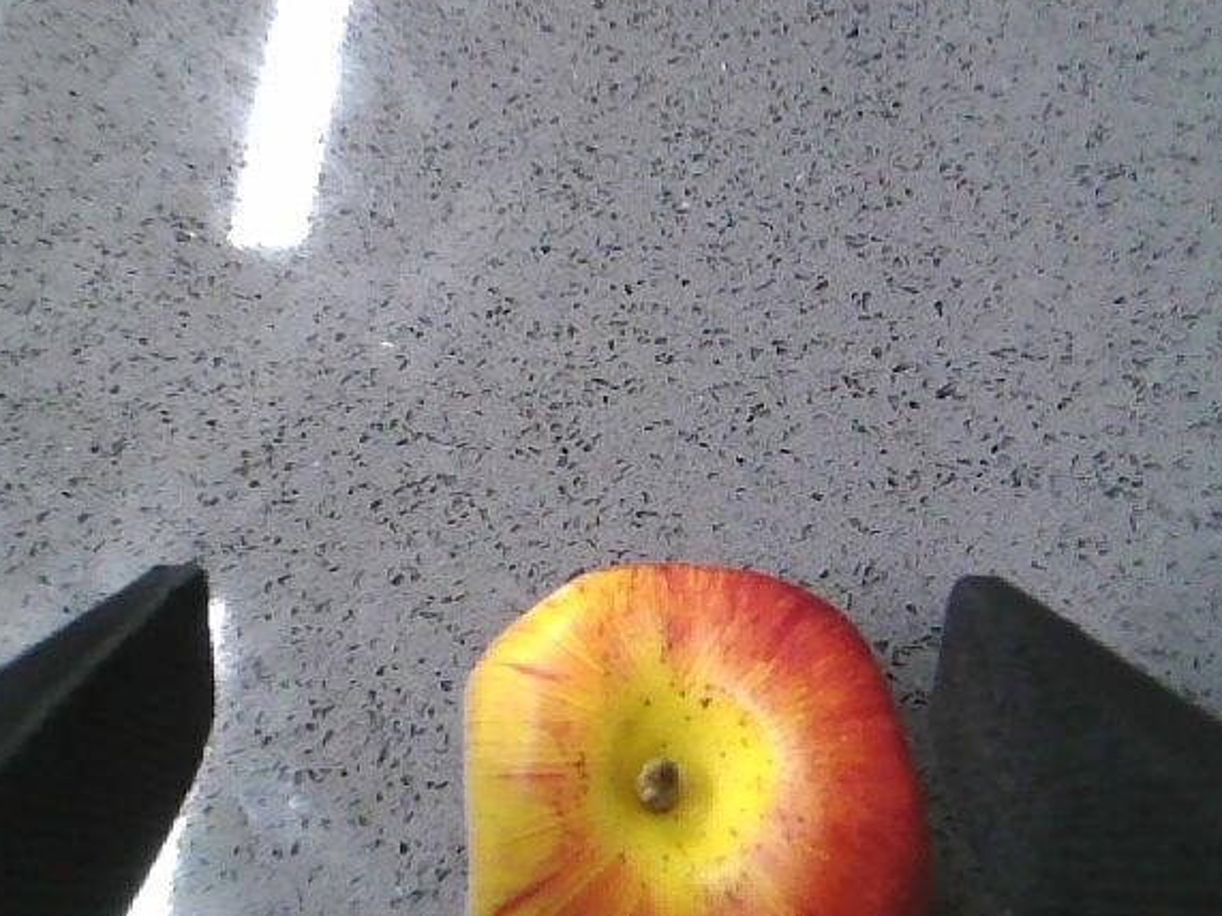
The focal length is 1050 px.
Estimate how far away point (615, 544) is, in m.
0.23
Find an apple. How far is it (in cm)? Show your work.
Pixel: (688, 758)
Edge pixels: (467, 746), (906, 746)
Size in the image = 906 - 467 = 439 px
Actual size ≈ 6.1 cm
Depth = focal length · actual size / size in the image = 1050 · 6.1 / 439 = 14.6 cm
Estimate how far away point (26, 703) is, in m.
0.08
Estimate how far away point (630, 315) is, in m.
0.25
